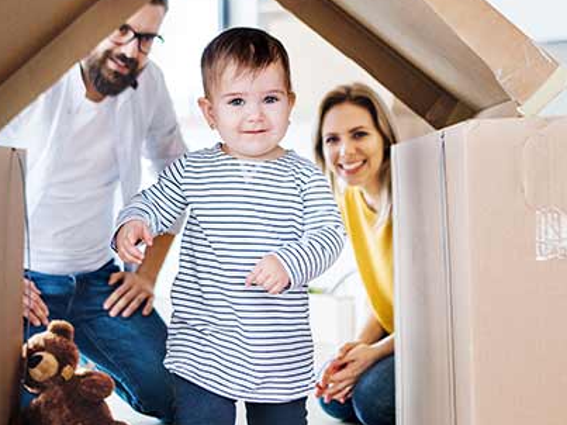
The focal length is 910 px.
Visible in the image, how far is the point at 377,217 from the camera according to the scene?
177 cm

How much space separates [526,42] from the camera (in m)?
0.91

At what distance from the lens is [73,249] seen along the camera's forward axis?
1.85 metres

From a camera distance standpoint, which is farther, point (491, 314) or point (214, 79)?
point (214, 79)

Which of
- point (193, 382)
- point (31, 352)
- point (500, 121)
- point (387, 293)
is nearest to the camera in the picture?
point (500, 121)

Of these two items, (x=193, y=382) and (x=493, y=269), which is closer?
(x=493, y=269)

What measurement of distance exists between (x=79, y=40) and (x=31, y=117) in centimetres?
43

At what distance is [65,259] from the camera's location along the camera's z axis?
6.04 ft

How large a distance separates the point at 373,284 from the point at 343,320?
854 mm

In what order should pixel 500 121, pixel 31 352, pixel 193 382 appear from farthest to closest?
pixel 31 352 → pixel 193 382 → pixel 500 121

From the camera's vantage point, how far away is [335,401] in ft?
5.66

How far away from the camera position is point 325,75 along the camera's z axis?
15.8 feet

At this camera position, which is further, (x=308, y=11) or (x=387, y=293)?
(x=387, y=293)

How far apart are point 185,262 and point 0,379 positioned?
0.35 m

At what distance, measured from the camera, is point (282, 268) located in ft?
3.76

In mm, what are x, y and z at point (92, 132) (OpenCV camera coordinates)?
(-398, -165, 1887)

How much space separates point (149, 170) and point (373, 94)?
62 cm

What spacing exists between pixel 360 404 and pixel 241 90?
0.71 meters

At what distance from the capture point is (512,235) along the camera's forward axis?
0.87m

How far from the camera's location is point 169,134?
197 centimetres

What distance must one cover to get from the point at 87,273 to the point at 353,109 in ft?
2.08

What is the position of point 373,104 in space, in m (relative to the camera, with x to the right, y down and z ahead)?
(0.17, -0.21, 1.75)

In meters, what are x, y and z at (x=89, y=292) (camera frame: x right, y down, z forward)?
(-0.39, 0.16, 1.85)
